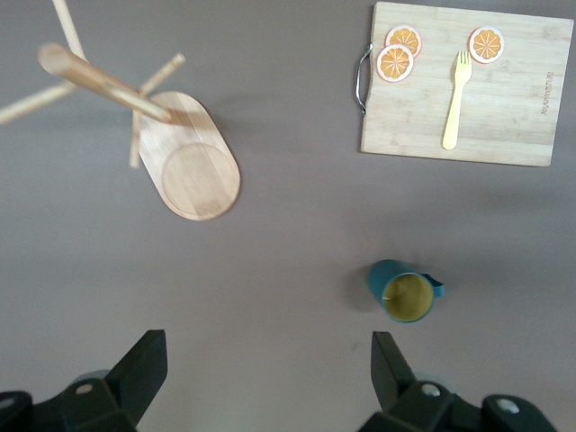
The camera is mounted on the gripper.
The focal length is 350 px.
Query: Compute the depth of point x=470, y=186 in camera coordinates. (Unit: m) Round it. Leave out the unit.
Result: 0.61
Query: Farther one, point x=164, y=299 or point x=513, y=410?
Result: point x=164, y=299
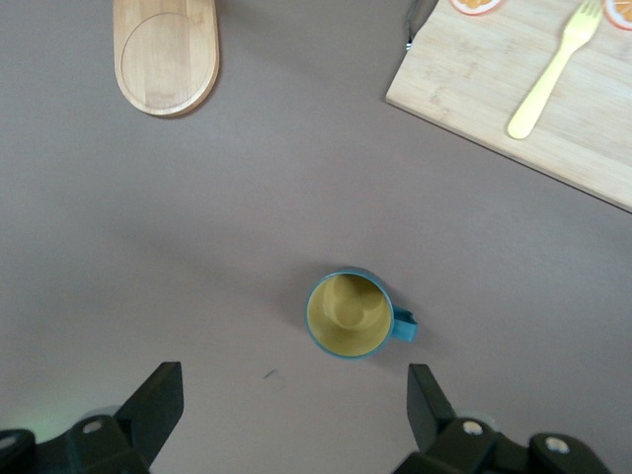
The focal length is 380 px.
Query: Compute the depth of point x=533, y=217 in camera coordinates. (Unit: m) Round it. Leave out the unit.
Result: 0.42
Query: Farther one, point x=117, y=387 or point x=585, y=422?
Result: point x=117, y=387
